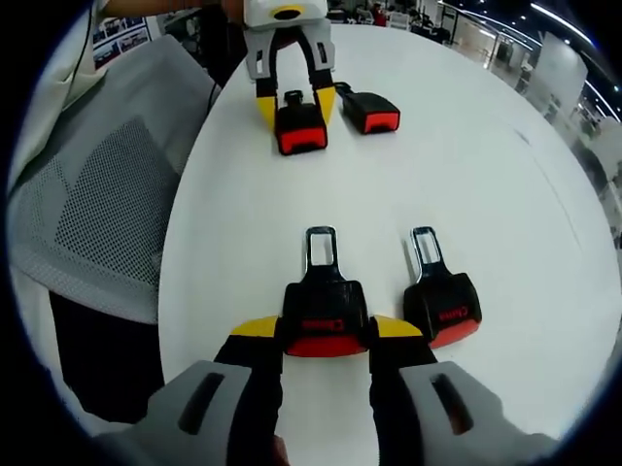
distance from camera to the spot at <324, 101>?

19.8 centimetres.

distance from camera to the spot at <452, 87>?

34.0 centimetres.

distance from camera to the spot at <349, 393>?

10.6 centimetres.

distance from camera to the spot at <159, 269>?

17.1 centimetres.

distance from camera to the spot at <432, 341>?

9.9 centimetres.

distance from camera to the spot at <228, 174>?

20.3 centimetres.

